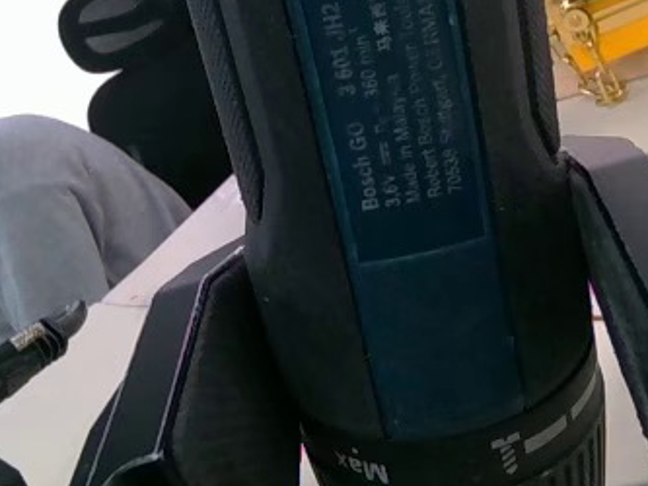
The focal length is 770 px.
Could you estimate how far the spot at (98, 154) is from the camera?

Around 39.9 inches

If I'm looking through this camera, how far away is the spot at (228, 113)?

Around 2.8 inches

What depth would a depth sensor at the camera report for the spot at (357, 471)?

Around 3.3 inches

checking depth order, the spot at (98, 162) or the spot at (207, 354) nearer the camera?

The spot at (207, 354)

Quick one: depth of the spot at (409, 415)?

Around 3.0 inches

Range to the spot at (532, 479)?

Around 3.2 inches

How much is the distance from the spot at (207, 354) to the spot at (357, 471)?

Around 0.9 inches

